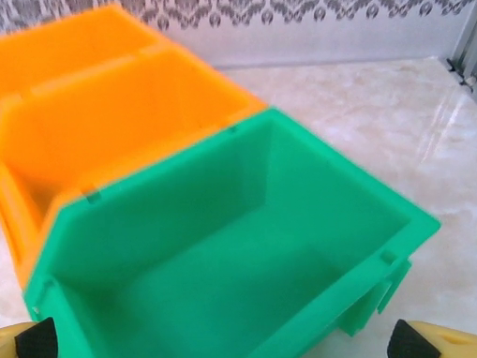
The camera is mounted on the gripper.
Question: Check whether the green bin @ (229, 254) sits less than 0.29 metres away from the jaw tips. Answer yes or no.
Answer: Yes

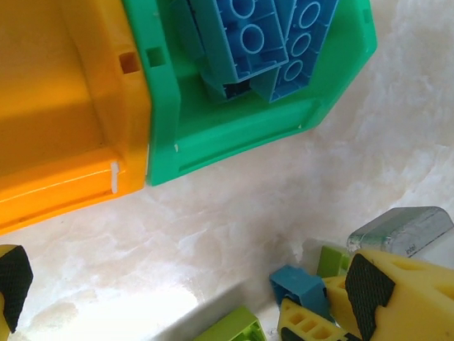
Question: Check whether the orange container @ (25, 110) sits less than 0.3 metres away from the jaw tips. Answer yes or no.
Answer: Yes

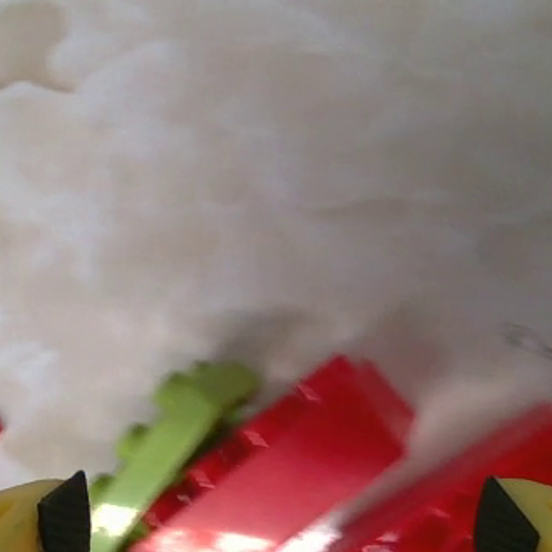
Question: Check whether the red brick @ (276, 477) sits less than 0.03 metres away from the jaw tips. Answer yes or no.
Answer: No

